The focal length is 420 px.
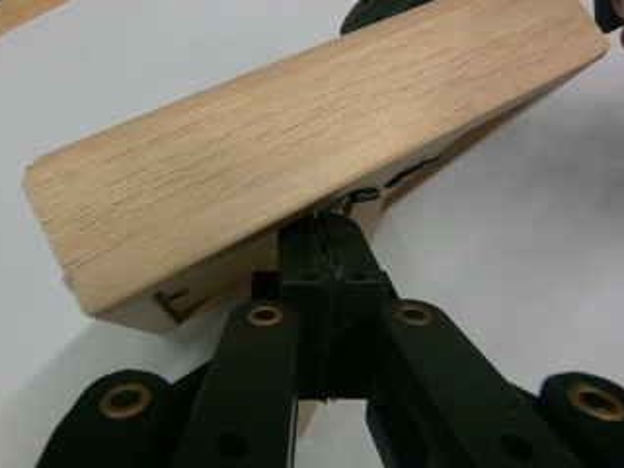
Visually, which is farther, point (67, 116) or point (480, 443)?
point (67, 116)

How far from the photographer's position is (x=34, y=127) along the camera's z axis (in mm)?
240

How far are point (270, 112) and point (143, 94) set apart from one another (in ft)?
0.711

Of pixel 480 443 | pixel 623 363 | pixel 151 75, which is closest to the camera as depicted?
pixel 480 443

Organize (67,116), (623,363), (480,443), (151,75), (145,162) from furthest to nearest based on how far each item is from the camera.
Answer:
(151,75) > (67,116) > (623,363) > (145,162) > (480,443)

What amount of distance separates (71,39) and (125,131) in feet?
0.947

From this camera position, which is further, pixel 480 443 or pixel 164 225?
pixel 164 225

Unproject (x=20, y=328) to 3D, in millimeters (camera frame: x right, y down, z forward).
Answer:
(-126, 41, 171)

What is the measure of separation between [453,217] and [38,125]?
24.2 cm

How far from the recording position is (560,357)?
0.572 feet

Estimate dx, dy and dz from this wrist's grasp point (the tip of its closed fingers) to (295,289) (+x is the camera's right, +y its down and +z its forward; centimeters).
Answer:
(-0.2, 0.2, -4.2)

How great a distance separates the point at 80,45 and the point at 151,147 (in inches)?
11.11

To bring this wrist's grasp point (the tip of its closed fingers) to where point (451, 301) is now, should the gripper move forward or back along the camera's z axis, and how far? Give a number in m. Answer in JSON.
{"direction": "forward", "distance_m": 0.072}

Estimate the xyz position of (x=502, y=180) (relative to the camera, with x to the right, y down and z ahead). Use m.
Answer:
(0.097, -0.028, 0.226)

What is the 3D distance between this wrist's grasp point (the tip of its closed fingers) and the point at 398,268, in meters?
0.090

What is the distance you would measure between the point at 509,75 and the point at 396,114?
4.7 centimetres

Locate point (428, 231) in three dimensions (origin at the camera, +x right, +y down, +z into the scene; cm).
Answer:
(5.5, -0.1, 20.7)

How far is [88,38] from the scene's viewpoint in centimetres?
29.3

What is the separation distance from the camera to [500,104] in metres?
0.109

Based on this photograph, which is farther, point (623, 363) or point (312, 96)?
point (623, 363)

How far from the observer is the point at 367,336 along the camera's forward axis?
0.074 meters

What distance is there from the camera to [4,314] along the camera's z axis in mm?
174

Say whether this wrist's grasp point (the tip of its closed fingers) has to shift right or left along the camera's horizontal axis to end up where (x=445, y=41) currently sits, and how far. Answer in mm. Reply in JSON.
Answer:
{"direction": "right", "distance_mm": 29}

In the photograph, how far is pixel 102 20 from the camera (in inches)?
12.06

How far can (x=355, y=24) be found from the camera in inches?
5.43

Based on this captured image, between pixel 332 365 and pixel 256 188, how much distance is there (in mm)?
34

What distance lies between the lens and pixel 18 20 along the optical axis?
34.3 centimetres
